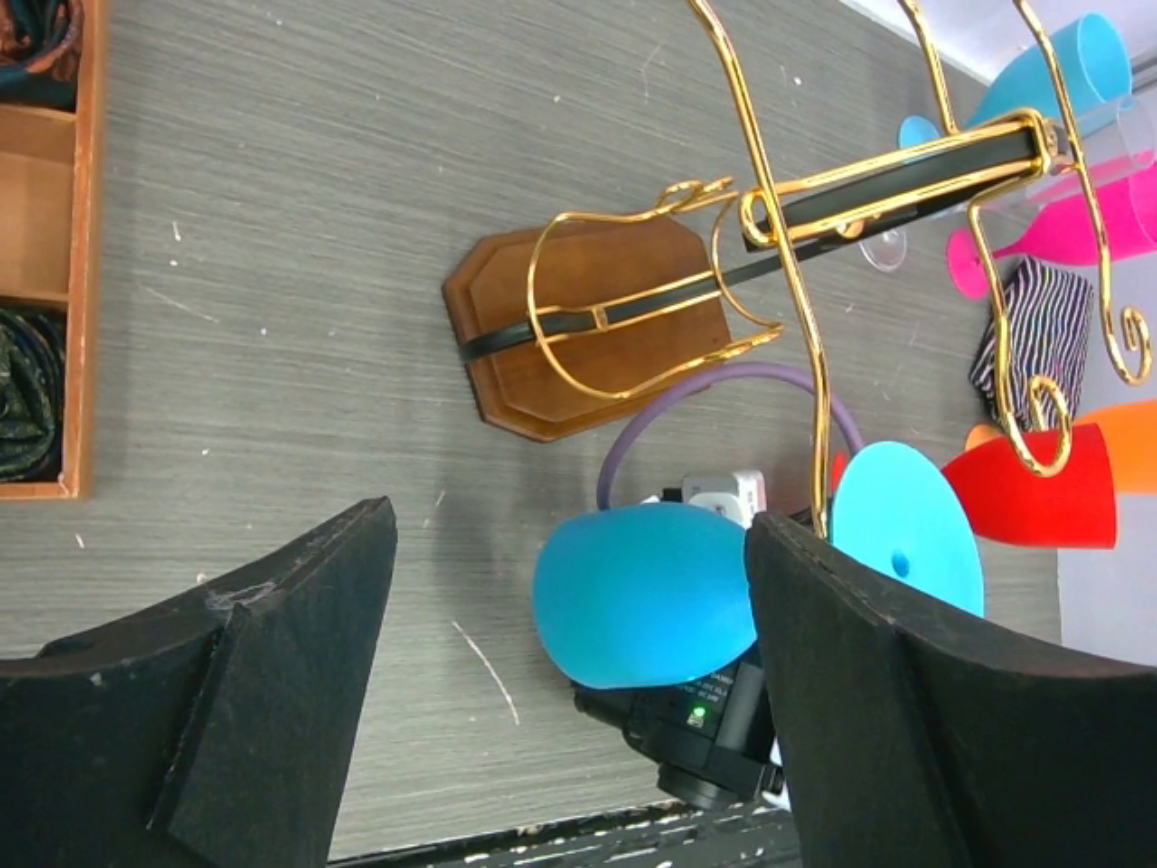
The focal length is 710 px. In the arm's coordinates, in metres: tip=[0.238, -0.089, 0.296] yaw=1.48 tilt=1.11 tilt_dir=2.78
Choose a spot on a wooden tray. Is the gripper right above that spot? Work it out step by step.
Wooden tray: pixel (49, 149)
Where the gripper would land: (327, 536)
Offset right in the image ≈ -0.144 m
Offset up in the image ≈ 0.181 m
Image right, in the arm's axes = (cos(yaw), sin(yaw)) = (cos(1.48), sin(1.48)) = (0.091, 0.996)
Image up, in the arm's axes = (-sin(yaw), cos(yaw)) = (-0.996, 0.091)
Move = offset right * image right + offset up * image up = -0.144 * (0.091, 0.996) + 0.181 * (-0.996, 0.091) = (-0.193, -0.127) m
New position = tip + move = (0.238, -0.089) + (-0.193, -0.127) = (0.045, -0.216) m
Length of the move = sqrt((-0.193)^2 + (-0.127)^2) = 0.231 m
Lined up (within 0.02 m)? 0.231 >= 0.02, so no
